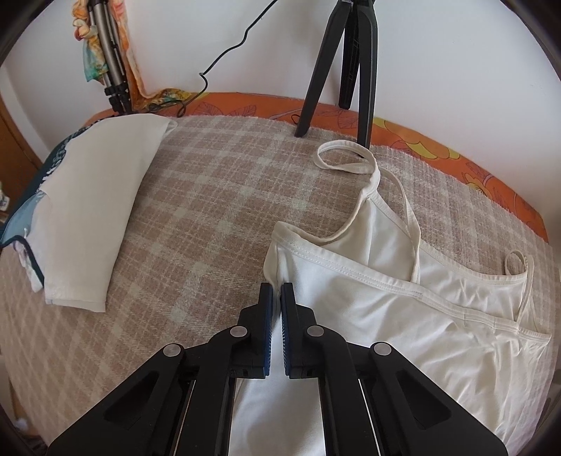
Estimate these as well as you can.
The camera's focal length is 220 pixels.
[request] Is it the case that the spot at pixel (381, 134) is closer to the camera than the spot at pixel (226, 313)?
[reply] no
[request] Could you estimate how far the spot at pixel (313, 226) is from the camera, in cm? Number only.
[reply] 16
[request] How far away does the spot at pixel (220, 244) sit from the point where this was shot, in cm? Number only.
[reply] 16
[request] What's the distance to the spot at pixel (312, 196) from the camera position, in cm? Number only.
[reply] 17
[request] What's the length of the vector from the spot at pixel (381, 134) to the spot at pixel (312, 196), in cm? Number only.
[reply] 15
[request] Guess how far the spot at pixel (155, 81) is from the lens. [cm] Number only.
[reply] 29
